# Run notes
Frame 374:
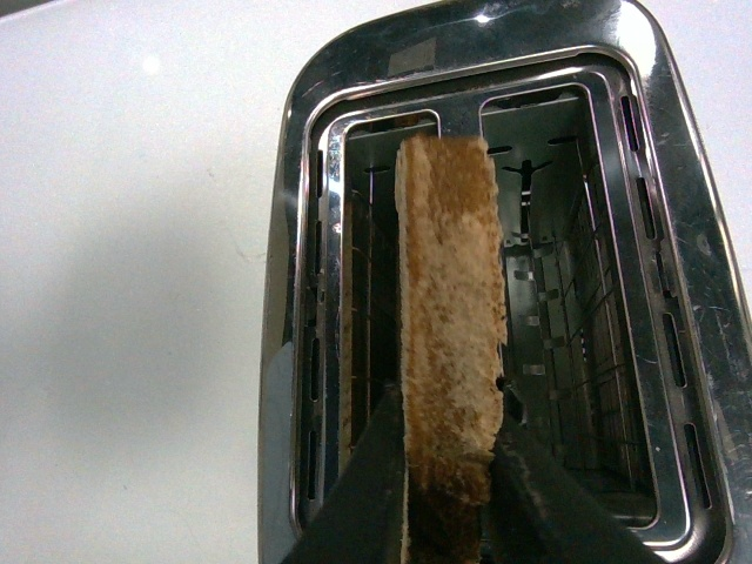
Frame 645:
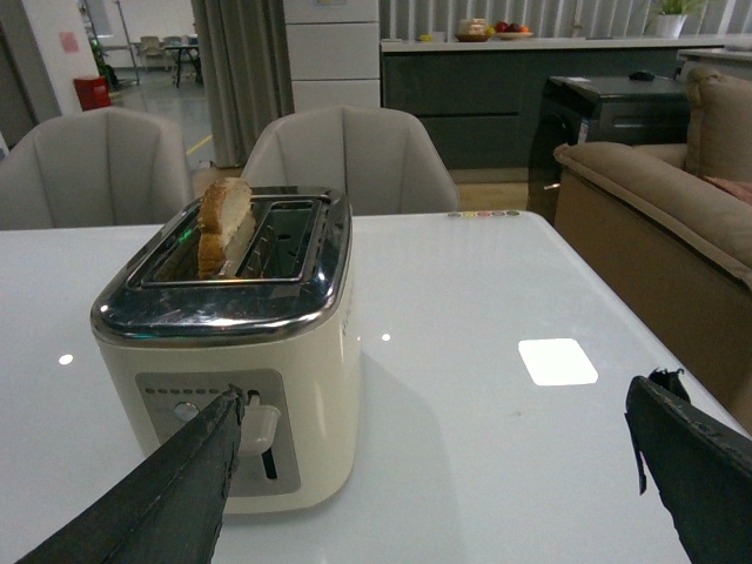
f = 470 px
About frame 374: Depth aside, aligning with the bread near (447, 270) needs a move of 4 mm to the right and 31 mm up.
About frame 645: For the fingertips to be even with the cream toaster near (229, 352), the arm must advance 125 mm.
